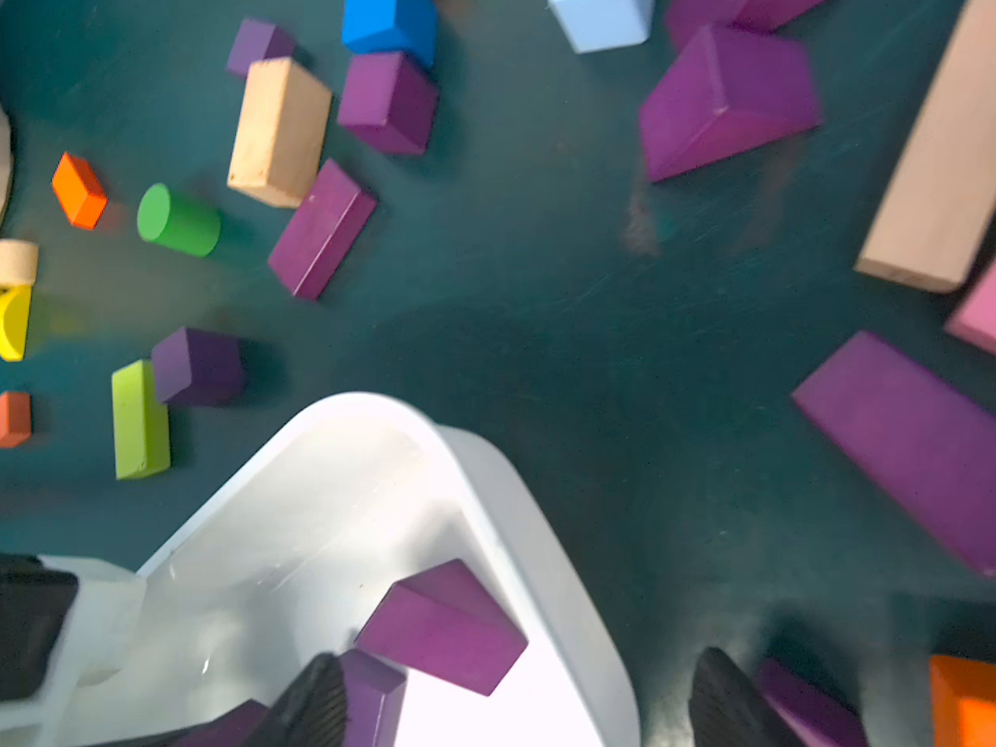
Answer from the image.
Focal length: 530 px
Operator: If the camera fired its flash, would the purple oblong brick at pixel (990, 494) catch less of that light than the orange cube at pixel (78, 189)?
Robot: No.
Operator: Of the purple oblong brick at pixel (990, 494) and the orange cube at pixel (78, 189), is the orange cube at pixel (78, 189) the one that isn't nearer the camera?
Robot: Yes.
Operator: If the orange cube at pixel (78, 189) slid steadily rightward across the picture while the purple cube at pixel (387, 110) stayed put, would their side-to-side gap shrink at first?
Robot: Yes.
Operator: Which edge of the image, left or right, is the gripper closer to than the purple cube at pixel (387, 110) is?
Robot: Right.
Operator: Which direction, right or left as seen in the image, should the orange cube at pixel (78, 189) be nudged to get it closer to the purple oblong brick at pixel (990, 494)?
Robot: Right.
